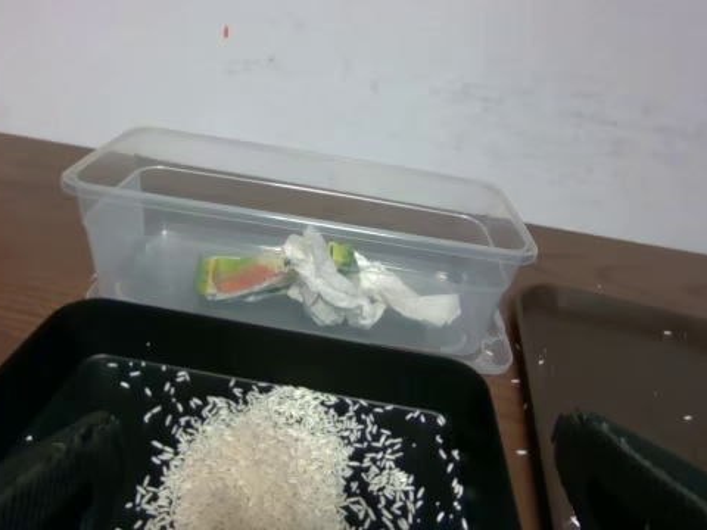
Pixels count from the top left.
Prompt: Where's the black tray at pixel (55, 382) relative to the claw, left or right?
A: right
B: left
Response: B

Prompt: Quick check: fingertips to the black tray at pixel (55, 382), along the approach axis, how far?
A: 33.9cm
B: 15.9cm
Response: B

